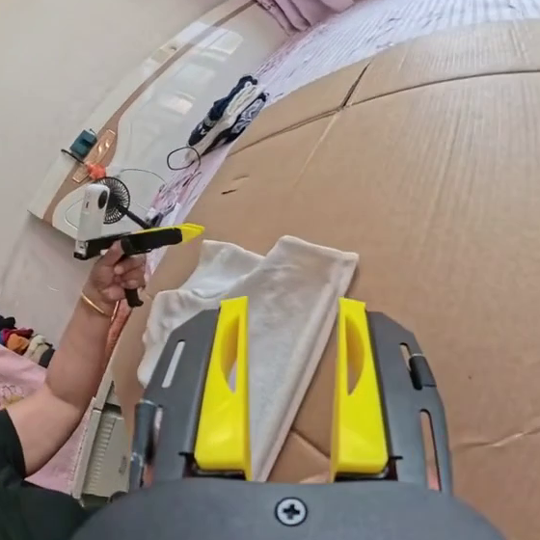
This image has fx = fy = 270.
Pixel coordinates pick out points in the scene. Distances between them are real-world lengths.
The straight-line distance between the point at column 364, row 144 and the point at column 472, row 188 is 31.5 cm.
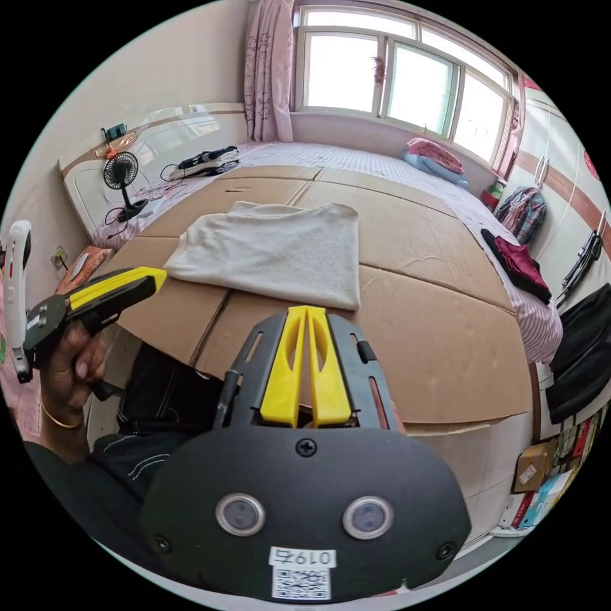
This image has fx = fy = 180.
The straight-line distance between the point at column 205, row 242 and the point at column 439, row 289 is 77.3 cm.
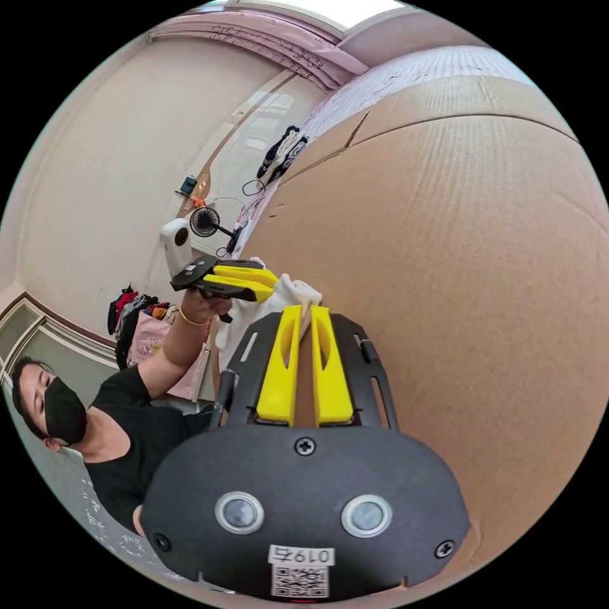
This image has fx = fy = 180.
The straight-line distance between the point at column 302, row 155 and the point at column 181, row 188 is 162.1 cm.
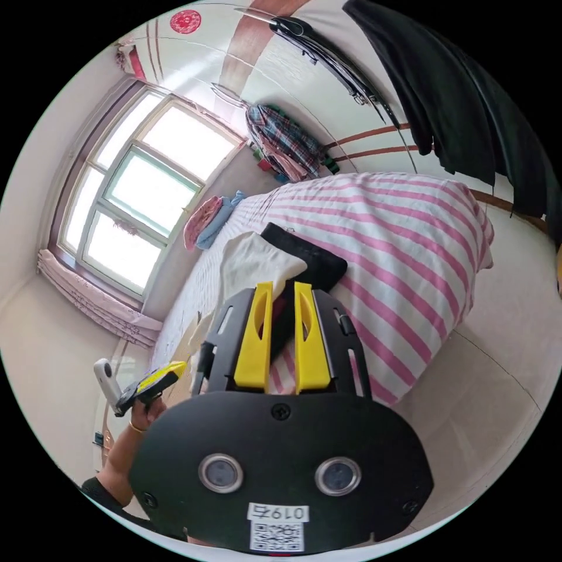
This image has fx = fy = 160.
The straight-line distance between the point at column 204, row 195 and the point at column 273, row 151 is 155.3 cm.
